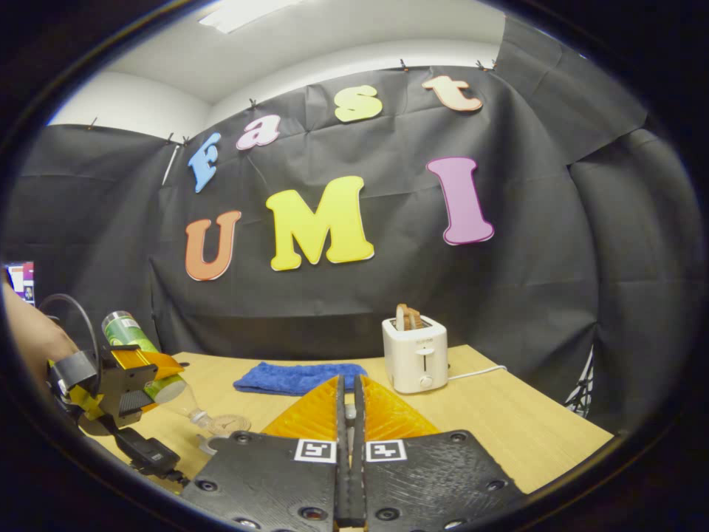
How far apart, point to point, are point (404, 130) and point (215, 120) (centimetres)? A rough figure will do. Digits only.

132

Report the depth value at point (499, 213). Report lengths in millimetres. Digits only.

567

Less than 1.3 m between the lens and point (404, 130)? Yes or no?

yes

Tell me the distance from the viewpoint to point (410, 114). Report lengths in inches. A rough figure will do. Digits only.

28

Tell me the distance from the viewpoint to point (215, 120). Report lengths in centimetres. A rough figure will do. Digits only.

111

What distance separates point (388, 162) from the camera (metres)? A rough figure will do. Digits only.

0.71

